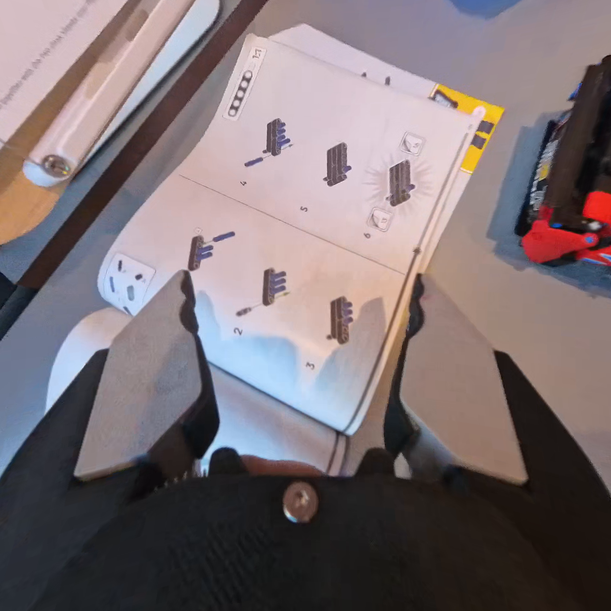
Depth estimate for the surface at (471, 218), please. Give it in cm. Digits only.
21.4
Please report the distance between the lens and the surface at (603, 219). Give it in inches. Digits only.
6.4
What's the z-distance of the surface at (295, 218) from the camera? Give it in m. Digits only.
0.215
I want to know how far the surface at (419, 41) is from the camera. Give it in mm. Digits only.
225
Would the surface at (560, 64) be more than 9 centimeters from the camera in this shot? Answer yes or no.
Yes
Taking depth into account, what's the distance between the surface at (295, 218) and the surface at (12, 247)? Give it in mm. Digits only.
239
